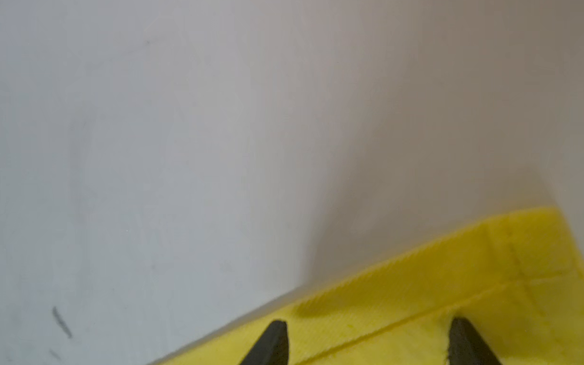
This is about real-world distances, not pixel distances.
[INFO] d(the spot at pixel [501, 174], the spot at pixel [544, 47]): 4 cm
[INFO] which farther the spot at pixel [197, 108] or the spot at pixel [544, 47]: The spot at pixel [197, 108]
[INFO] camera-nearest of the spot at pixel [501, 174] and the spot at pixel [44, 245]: The spot at pixel [501, 174]
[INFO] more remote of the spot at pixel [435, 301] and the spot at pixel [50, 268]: The spot at pixel [50, 268]
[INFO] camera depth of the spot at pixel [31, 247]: 15 cm
